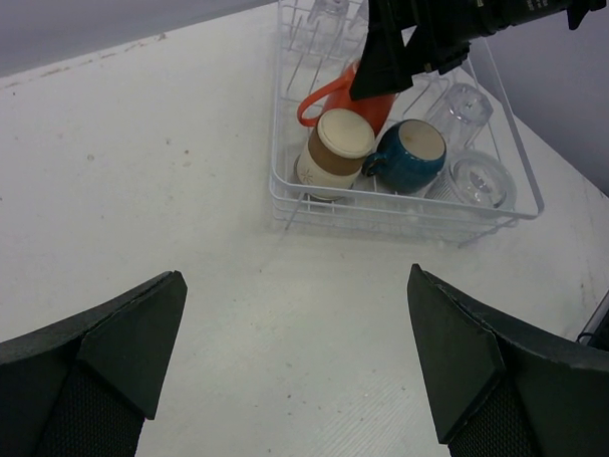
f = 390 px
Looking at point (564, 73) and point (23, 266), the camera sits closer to point (23, 266).
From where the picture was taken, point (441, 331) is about 112 millimeters away.
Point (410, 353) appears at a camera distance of 428 millimeters.
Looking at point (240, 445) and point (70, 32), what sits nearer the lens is point (240, 445).
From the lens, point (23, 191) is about 421 millimeters away.
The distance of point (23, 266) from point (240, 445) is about 271 millimeters.
